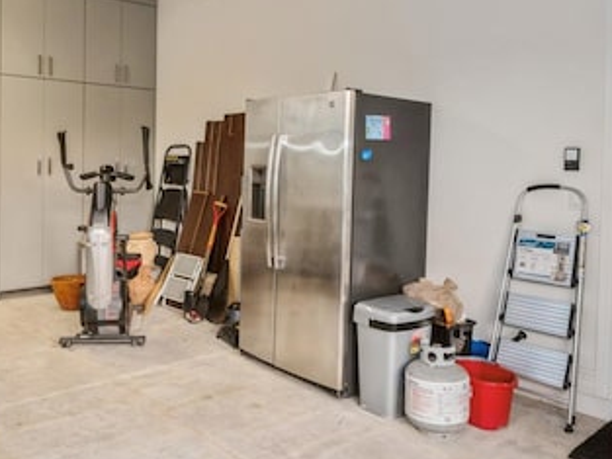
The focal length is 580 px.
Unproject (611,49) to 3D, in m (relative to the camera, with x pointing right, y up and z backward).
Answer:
(1.52, 0.93, -3.10)

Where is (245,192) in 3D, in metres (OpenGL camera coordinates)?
(-0.42, 0.26, -3.90)

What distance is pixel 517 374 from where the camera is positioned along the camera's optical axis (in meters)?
3.48

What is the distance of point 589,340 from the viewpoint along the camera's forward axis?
3340 millimetres

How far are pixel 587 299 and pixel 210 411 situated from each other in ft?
6.74

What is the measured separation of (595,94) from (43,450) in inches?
127

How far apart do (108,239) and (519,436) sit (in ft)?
9.21

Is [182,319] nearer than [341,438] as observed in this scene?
No

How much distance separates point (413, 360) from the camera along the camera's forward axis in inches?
129

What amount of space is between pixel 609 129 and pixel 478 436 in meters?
1.67

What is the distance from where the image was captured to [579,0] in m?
3.17

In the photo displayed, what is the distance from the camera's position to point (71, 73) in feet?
17.5

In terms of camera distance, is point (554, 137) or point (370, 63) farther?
point (370, 63)

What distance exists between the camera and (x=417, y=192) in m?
3.76

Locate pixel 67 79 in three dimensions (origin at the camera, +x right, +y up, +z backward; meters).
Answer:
(-2.34, 1.47, -5.30)

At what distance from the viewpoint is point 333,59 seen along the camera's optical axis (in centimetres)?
427

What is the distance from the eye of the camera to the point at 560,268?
332cm

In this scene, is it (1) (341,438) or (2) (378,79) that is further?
(2) (378,79)

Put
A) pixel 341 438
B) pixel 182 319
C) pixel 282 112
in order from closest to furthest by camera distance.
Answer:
pixel 341 438 < pixel 282 112 < pixel 182 319

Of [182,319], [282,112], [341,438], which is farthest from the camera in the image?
[182,319]

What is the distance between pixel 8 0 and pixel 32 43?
43 centimetres

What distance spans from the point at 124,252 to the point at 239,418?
1733mm

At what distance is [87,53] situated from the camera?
5.42 meters
